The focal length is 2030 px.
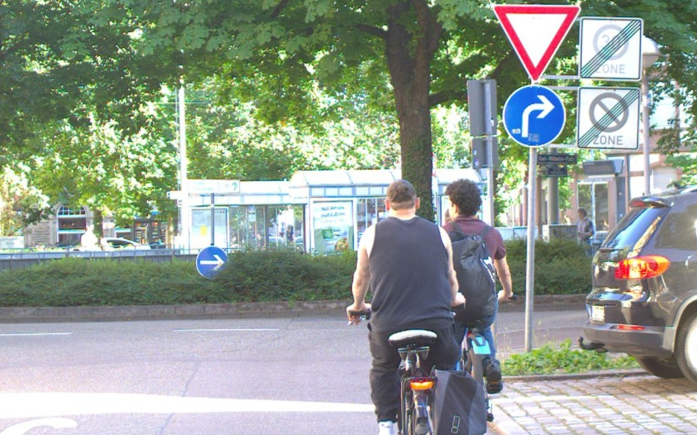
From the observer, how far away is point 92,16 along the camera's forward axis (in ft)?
121

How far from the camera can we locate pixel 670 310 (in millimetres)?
16158

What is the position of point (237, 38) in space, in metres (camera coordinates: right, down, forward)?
(-1.89, -3.03, 34.62)

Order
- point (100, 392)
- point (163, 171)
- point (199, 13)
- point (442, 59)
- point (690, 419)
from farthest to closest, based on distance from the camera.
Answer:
point (163, 171), point (442, 59), point (199, 13), point (100, 392), point (690, 419)

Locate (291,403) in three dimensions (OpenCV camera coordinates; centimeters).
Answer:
(-48, 155, 1700)

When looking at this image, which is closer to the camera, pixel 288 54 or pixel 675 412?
pixel 675 412

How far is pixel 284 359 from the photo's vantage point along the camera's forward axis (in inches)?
888

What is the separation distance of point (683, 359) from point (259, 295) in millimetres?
19665

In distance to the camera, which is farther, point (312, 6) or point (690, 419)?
point (312, 6)

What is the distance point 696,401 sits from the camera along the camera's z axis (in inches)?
619

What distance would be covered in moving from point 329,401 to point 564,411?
257cm

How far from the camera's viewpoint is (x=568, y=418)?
49.5 ft

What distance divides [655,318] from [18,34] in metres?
24.4

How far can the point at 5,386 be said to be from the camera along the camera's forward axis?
19568 millimetres

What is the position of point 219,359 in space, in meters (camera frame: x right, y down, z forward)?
(-1.44, 1.58, 22.55)

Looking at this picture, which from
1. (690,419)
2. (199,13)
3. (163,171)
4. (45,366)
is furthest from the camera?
(163,171)

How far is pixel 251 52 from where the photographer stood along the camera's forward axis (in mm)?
34720

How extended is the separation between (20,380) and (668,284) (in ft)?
24.0

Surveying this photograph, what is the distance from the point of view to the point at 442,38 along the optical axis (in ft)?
121

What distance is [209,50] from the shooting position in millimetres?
37989

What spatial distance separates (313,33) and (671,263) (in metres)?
22.1

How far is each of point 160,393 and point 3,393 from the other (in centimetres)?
180

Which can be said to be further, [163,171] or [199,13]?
[163,171]
